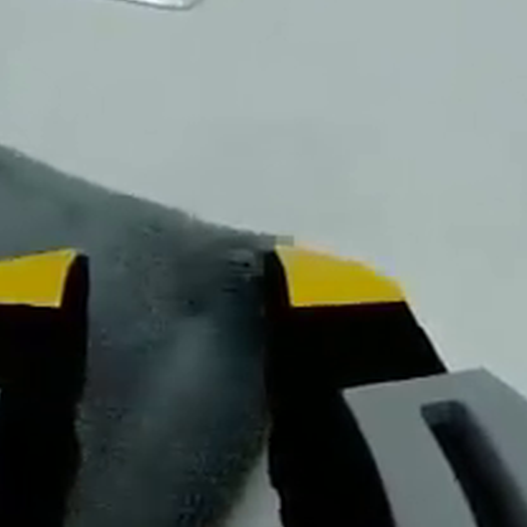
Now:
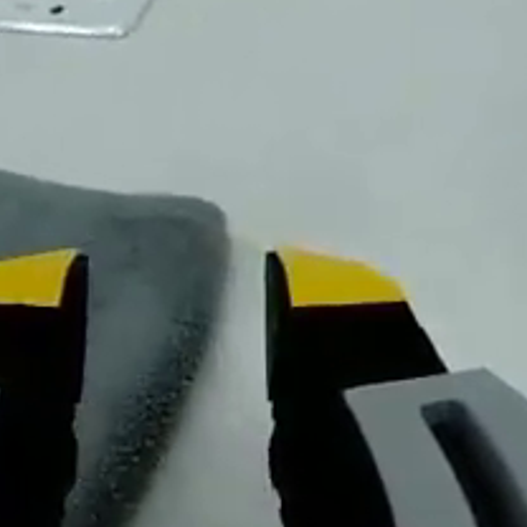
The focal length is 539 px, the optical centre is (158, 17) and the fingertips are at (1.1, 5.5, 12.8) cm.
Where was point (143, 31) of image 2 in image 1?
[205, 4]
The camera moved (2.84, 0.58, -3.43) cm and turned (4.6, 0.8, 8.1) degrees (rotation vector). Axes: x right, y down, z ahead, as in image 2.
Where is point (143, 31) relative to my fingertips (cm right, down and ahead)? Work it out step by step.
Match in image 1: (205, 4)
Lens distortion: small
Corrected for the turn = (205, 4) rotated by (-4.6, -0.8, -8.1) degrees = (198, 41)
Shift in x = 198 − 143 = 55 px
Pixels from centre = 198 − 158 = 40 px
Depth = (focal length × move right − pixels from centre × move ahead) / shift = (539 × 2.84 − 40 × (-3.43)) / 55 = (1530.76 − (-137.2)) / 55 = 1667.96 / 55 = 30.3 cm
Right of the camera = (x − centre x) × depth / focal length = (143 − 158) × 30.3 / 539 = -0.8 cm
Down from the camera = (y − centre y) × depth / focal length = (31 − 17) × 30.3 / 539 = 0.8 cm
Offset = (right, down, depth) − fingertips = (-0.8, 0.8, 30.3) − (1.1, 5.5, 12.8) = (-1.9, -4.7, 17.5) cm
Between the fingers? no
